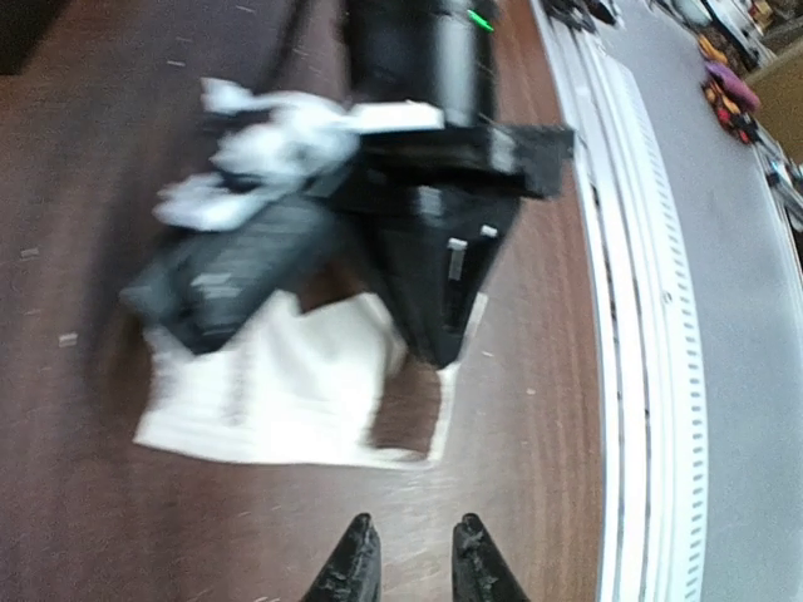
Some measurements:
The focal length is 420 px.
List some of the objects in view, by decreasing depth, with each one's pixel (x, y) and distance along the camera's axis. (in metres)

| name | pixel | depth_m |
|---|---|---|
| purple object | [735, 88] | 0.489 |
| white metal rail | [653, 386] | 0.260 |
| white cloth | [291, 388] | 0.171 |

